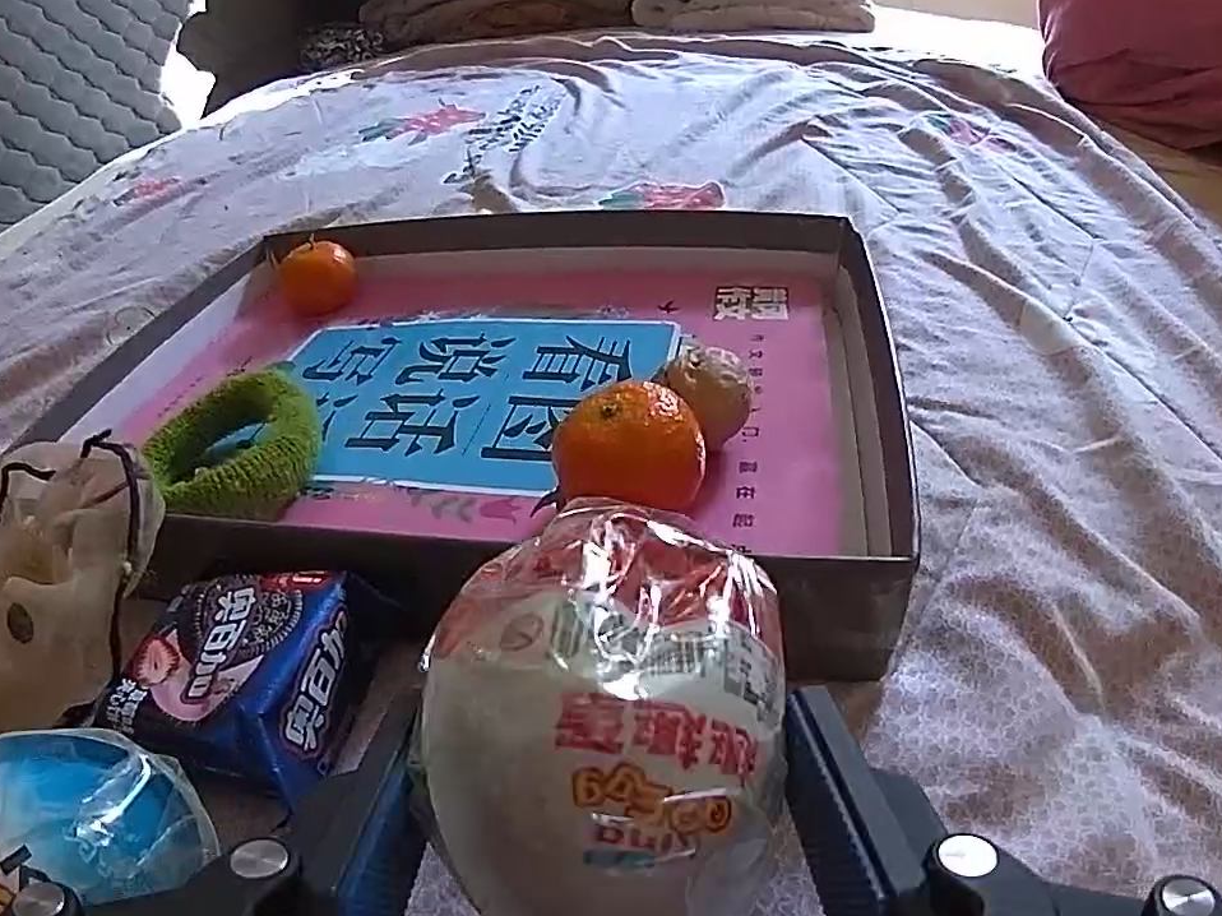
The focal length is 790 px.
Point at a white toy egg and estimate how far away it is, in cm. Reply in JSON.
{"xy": [606, 748], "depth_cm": 8.4}
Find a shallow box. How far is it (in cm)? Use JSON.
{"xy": [880, 582], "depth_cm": 15.7}
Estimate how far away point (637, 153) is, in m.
0.50
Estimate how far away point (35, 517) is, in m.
0.16
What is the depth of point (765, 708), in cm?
9.9
